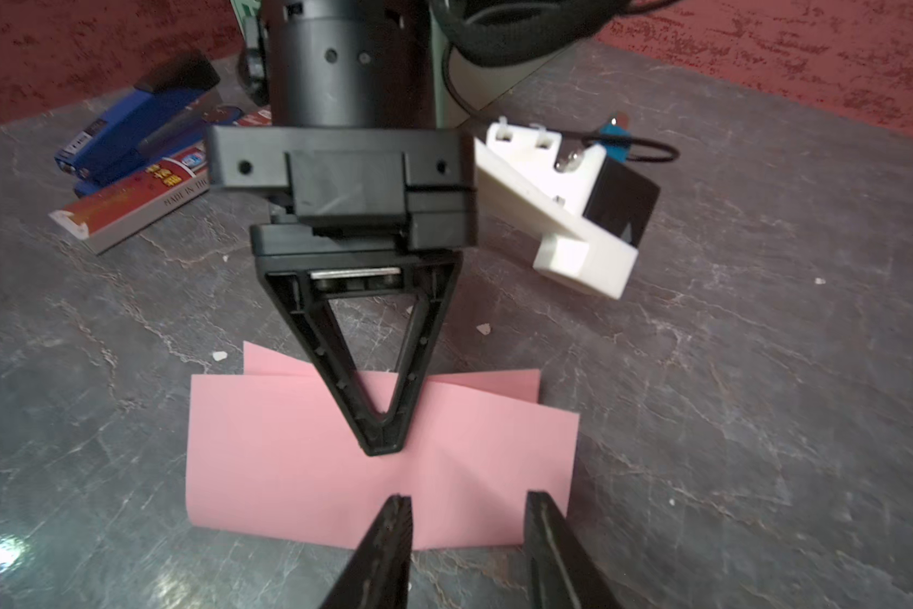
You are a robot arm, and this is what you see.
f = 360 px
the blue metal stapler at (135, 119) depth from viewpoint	29.9cm
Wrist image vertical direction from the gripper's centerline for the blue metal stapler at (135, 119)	up
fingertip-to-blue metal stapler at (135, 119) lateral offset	left by 27.3cm
